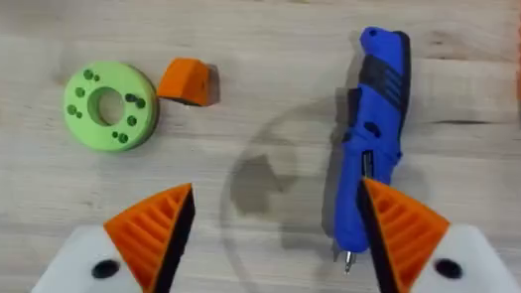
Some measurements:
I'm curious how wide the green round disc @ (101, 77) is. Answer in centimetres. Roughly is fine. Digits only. 9
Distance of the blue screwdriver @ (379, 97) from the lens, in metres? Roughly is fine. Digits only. 0.32
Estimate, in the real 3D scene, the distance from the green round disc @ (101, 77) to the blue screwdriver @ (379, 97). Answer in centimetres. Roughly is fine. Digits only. 26
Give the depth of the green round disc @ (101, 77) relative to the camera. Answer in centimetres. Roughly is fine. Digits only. 35
